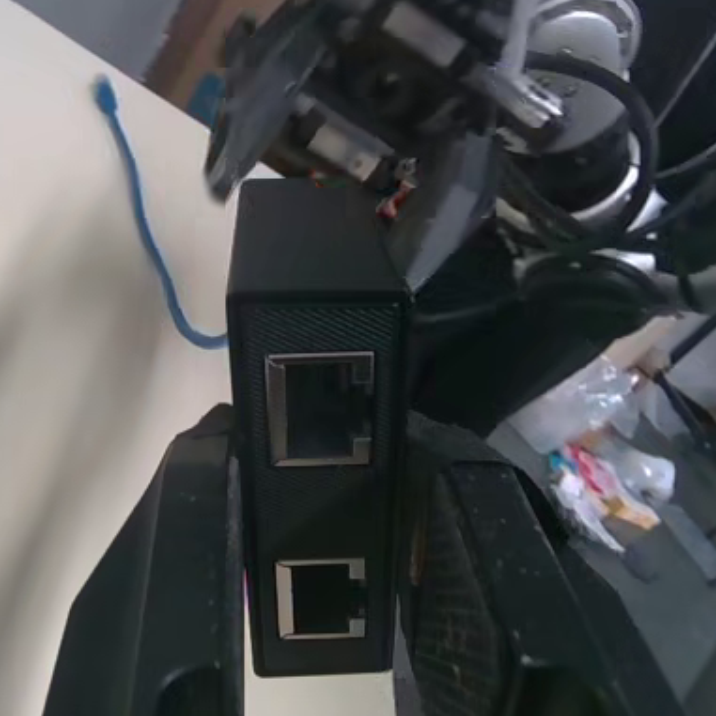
Input: What's the range from the camera to the small black box?
Output: 0.080 m.
Input: Give me the width of the small black box, please.
Output: 0.019 m.
Input: Give an estimate of the overall length of the small black box.
Output: 0.071 m.
